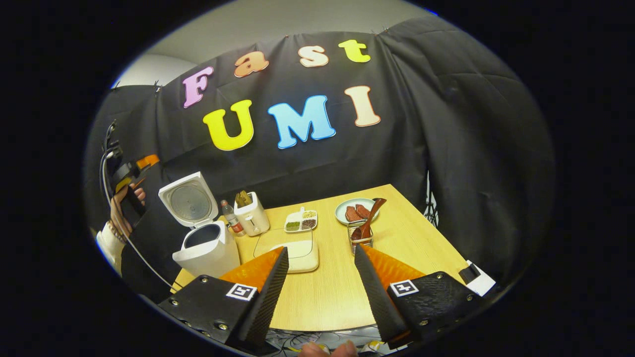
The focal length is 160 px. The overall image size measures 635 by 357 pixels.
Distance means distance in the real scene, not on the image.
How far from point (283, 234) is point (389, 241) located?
18.15 inches

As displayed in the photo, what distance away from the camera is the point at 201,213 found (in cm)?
53.6

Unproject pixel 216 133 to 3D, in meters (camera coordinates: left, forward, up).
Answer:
(0.610, 0.763, 0.334)

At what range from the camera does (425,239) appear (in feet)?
1.491

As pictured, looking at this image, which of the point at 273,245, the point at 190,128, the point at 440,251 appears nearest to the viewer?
the point at 440,251

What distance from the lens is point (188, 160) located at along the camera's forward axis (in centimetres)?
77.2

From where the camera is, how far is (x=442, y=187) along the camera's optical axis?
28.92 inches

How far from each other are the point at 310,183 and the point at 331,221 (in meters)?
0.347

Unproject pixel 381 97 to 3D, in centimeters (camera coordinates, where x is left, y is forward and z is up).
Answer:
(-39.6, 81.2, 60.4)

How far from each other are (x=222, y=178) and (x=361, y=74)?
3.814ft

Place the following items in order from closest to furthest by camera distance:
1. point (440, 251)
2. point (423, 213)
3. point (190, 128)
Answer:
point (440, 251) → point (190, 128) → point (423, 213)

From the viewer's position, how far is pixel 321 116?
84.6 cm

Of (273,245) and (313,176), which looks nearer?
(273,245)

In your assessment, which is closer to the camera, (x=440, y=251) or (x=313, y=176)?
(x=440, y=251)

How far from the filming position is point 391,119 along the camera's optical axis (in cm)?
85.9

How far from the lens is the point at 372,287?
0.266 feet

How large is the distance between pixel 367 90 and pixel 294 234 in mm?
1003

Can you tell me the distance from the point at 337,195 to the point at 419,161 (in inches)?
23.77

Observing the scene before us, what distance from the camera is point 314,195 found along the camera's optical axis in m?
1.004

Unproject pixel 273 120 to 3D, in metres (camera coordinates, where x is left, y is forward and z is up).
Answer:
(0.255, 0.818, 0.397)

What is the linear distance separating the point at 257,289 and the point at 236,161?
93.2 centimetres

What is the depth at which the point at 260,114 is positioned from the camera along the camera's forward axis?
79.0 centimetres

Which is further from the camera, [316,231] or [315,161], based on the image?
[315,161]
